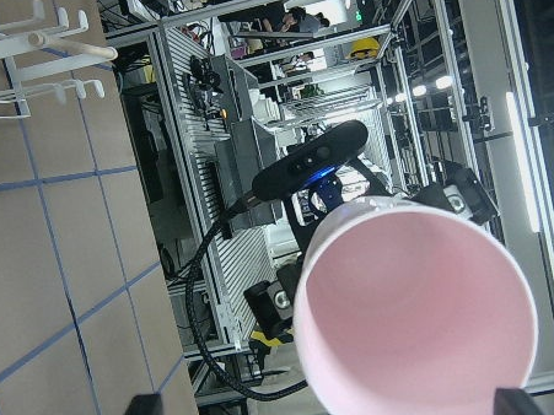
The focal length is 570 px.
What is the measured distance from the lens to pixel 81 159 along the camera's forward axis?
109.8 cm

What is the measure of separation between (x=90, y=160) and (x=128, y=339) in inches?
14.38

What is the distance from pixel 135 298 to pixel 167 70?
100.4 cm

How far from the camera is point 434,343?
283 millimetres

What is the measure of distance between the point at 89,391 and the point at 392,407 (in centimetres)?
80.6

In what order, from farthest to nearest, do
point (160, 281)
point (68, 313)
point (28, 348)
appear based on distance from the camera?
point (160, 281) → point (68, 313) → point (28, 348)

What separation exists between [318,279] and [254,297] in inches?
1.57

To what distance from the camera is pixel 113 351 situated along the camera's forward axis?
106.9 centimetres

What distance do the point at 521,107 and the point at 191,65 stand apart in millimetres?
1288

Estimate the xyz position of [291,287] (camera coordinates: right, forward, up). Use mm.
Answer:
(8, 300, -42)

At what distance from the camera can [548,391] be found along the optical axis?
1.506 m

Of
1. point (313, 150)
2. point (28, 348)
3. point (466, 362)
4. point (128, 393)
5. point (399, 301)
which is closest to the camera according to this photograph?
point (466, 362)

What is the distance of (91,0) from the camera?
132.3 cm

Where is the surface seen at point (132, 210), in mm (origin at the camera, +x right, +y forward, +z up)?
(-331, 1305, -7)

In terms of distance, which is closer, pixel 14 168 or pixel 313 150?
pixel 313 150

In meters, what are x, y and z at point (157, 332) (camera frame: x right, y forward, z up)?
(-0.272, 1.308, -0.285)

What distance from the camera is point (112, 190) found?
3.989 feet

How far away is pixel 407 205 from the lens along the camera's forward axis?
239 millimetres

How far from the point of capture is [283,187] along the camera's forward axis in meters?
0.400

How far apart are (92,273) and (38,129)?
0.274 m

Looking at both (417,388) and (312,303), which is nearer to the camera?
(417,388)

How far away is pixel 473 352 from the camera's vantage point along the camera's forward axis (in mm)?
267

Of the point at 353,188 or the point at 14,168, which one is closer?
the point at 353,188
